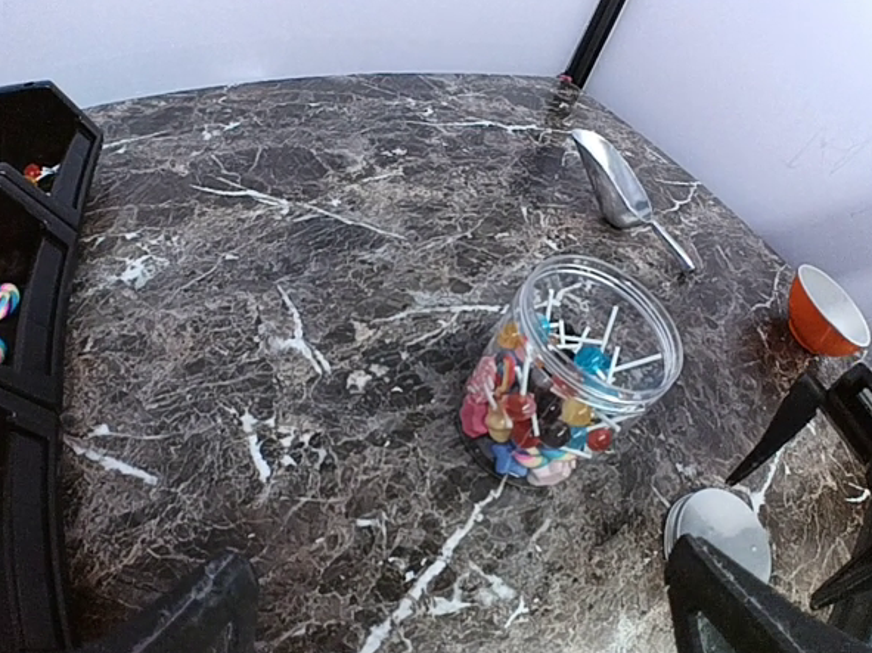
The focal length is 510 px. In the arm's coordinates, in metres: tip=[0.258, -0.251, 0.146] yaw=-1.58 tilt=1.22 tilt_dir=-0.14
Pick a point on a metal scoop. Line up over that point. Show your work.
Metal scoop: pixel (620, 192)
Spot straight below the gripper: (364, 646)
Gap right in the image ≈ 0.190 m
Gap up in the image ≈ 0.365 m
Image right, in the arm's axes = (cos(yaw), sin(yaw)) = (cos(-1.58), sin(-1.58)) = (-0.009, -1.000)
Image up, in the arm's axes = (-sin(yaw), cos(yaw)) = (1.000, -0.009)
Move = gap right × image right + gap up × image up = 0.190 × (-0.009, -1.000) + 0.365 × (1.000, -0.009) = (0.363, -0.193) m
New position = tip + move = (0.258, -0.251) + (0.363, -0.193) = (0.621, -0.444) m
Distance to move = √(0.363² + (-0.193)²) = 0.411 m
Lined up already (within 0.02 m)? 0.411 ≥ 0.02, so no
